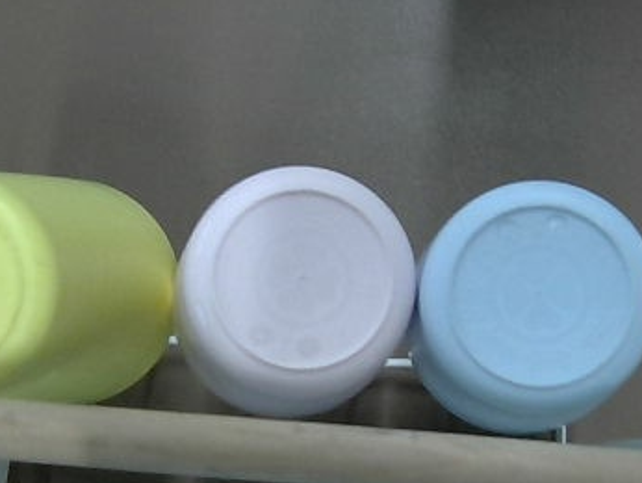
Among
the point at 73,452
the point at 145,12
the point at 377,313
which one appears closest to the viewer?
the point at 73,452

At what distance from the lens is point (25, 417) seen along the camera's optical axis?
193 millimetres

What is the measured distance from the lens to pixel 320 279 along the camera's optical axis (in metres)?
0.212

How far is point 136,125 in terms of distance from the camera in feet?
1.308

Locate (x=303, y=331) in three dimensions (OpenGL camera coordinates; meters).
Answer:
(-0.004, -0.022, -0.209)

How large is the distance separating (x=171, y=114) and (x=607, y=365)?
0.257 meters

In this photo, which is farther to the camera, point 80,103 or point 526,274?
point 80,103

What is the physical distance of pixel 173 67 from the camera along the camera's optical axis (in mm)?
404

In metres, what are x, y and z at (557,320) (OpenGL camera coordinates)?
(0.057, -0.019, -0.201)

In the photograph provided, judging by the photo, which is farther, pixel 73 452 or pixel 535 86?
pixel 535 86

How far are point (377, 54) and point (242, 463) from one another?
25.3 centimetres

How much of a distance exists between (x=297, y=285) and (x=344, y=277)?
12 millimetres

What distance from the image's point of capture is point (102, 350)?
24.7cm

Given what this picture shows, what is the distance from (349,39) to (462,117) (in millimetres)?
64

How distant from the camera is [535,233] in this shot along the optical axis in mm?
206

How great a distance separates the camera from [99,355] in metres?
0.248

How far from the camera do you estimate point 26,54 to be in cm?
41.2

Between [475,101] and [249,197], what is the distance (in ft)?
0.659

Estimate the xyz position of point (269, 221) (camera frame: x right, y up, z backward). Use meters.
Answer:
(-0.012, 0.005, -0.213)

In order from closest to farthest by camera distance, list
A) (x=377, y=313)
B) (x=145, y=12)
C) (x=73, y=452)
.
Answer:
(x=73, y=452) → (x=377, y=313) → (x=145, y=12)

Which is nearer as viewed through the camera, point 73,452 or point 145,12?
point 73,452

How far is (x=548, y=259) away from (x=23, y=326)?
129 millimetres

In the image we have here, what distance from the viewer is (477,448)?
0.600 feet
